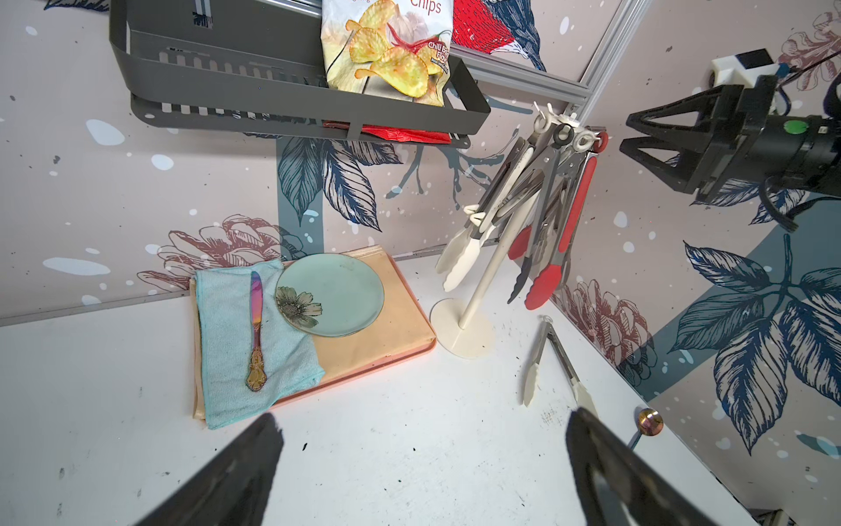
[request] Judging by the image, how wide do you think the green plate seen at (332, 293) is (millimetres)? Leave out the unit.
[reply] 197
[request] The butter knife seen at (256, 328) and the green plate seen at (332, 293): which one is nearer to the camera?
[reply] butter knife
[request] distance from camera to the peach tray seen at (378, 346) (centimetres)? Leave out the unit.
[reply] 52.2
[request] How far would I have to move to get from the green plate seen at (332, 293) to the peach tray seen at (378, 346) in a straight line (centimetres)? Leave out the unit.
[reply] 13.7
